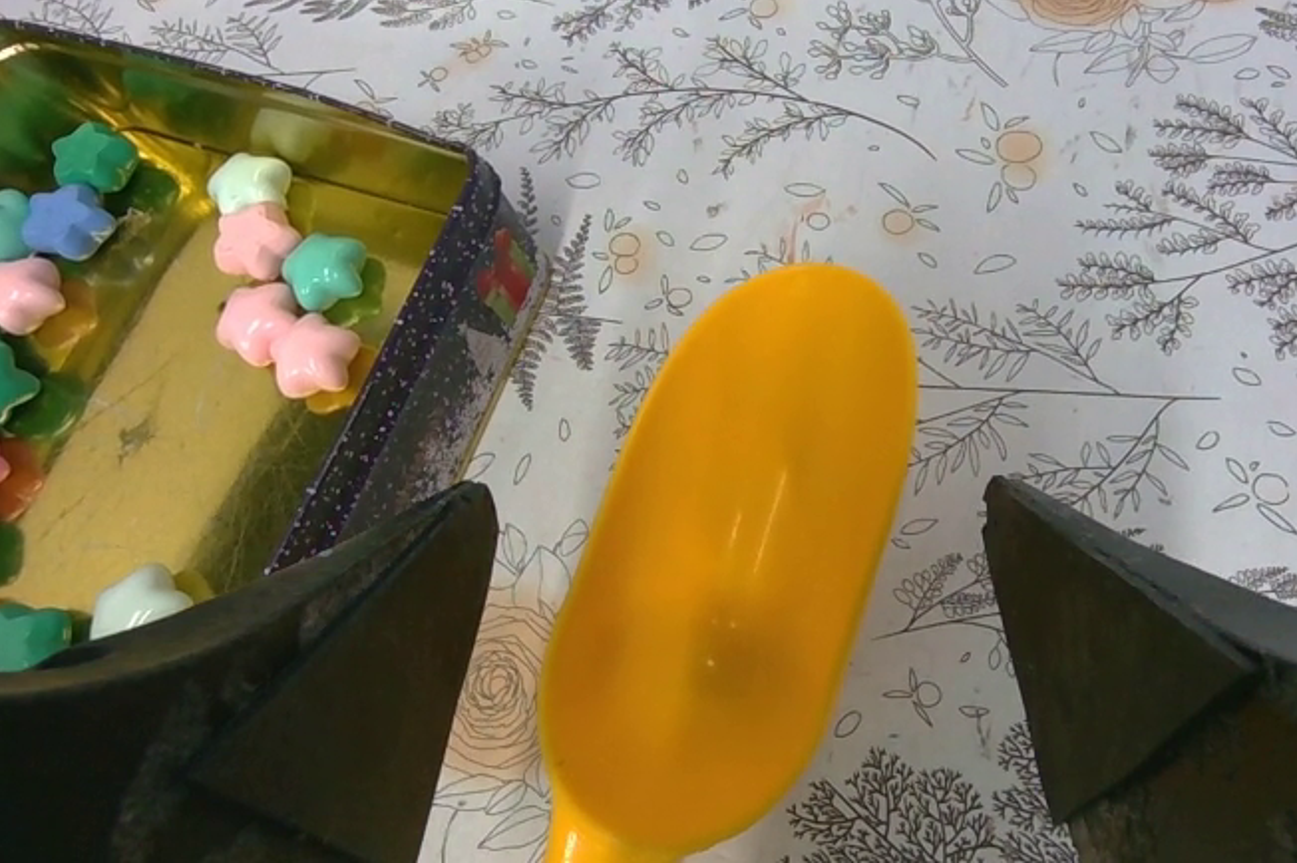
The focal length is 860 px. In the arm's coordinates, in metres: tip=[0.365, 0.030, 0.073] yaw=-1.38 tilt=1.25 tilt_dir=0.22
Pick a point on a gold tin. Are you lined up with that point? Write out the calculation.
Gold tin: at (201, 486)
Where the gripper would land, going straight down: (756, 540)
Error right in the picture ≈ -0.157 m
Error up in the picture ≈ 0.025 m
Picture right, in the arm's axes = (cos(yaw), sin(yaw)) = (cos(-1.38), sin(-1.38)) = (0.190, -0.982)
Picture up, in the arm's axes = (-sin(yaw), cos(yaw)) = (0.982, 0.190)
Move = error right * picture right + error up * picture up = -0.157 * (0.190, -0.982) + 0.025 * (0.982, 0.190) = (-0.005, 0.159) m
Goal = tip + move = (0.365, 0.030) + (-0.005, 0.159) = (0.360, 0.189) m
Length of the move = sqrt((-0.005)^2 + 0.159^2) = 0.159 m
Lined up (within 0.02 m)? 0.159 >= 0.02, so no
